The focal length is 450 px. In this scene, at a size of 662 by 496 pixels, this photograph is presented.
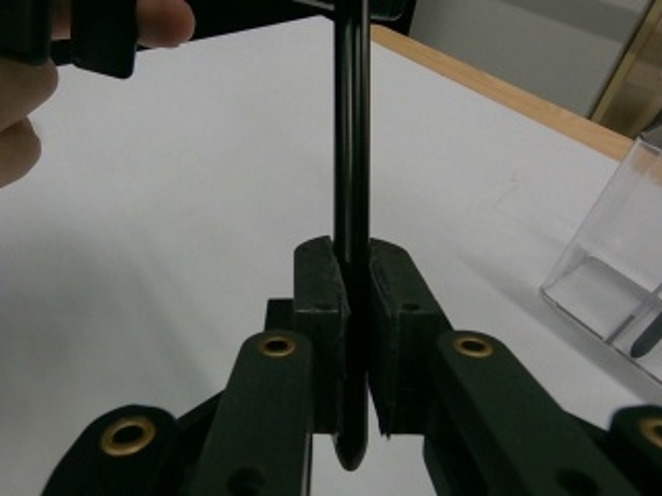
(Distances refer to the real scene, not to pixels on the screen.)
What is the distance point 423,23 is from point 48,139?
1.553 metres

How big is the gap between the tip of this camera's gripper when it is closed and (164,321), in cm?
14.3

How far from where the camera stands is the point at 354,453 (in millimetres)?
90

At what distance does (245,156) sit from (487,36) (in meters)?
1.395

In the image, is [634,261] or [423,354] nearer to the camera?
[423,354]

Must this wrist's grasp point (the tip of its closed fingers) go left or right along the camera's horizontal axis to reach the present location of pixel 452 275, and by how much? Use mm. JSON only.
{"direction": "right", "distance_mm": 67}

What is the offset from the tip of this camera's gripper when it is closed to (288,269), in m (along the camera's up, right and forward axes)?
(-0.006, -0.027, 0.144)

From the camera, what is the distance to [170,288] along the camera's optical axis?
0.780 feet

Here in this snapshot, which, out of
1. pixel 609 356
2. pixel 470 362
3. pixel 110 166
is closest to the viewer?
pixel 470 362

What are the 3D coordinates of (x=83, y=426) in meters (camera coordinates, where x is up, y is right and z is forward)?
(-0.075, -0.104, 0.182)

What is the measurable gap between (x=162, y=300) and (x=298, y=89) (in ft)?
0.866

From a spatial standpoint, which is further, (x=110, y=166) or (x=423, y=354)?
(x=110, y=166)

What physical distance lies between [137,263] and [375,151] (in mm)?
198

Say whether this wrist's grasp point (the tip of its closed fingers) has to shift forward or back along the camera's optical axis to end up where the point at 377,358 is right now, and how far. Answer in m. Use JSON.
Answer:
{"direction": "back", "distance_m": 0.027}

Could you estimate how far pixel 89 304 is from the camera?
0.225m

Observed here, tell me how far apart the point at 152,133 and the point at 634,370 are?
1.136ft

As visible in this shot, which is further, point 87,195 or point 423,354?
point 87,195

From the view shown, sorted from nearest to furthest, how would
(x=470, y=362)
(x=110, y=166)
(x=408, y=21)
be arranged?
1. (x=470, y=362)
2. (x=110, y=166)
3. (x=408, y=21)

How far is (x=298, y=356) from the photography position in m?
0.068

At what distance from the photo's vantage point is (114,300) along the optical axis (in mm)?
229

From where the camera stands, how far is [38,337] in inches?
8.19

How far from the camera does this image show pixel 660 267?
205 mm

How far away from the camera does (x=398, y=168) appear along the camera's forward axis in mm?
342

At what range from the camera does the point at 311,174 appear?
325 millimetres

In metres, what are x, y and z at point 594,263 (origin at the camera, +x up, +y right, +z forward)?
(-0.008, 0.130, 0.229)

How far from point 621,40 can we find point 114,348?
1452 millimetres

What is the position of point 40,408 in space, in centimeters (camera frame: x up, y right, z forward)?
(-6.9, -12.4, 18.5)
